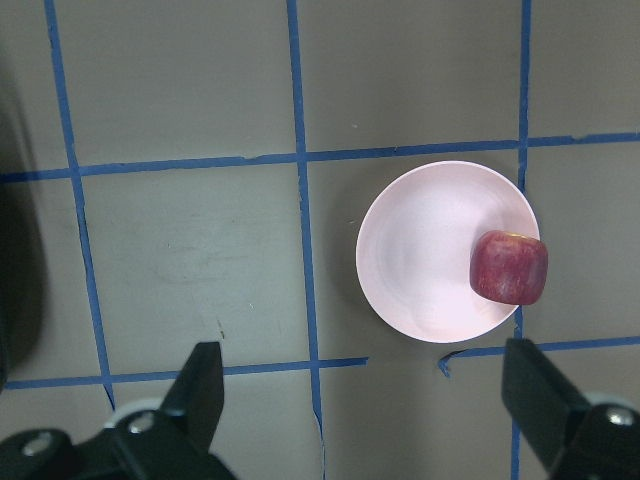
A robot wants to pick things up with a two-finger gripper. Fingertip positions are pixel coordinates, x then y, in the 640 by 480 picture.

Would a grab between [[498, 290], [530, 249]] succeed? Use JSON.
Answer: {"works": false, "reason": "too_narrow"}

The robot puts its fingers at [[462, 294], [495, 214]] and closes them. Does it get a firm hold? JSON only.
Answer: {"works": false, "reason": "slips"}

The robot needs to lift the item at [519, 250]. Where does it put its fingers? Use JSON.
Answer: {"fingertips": [[464, 260], [548, 271]]}

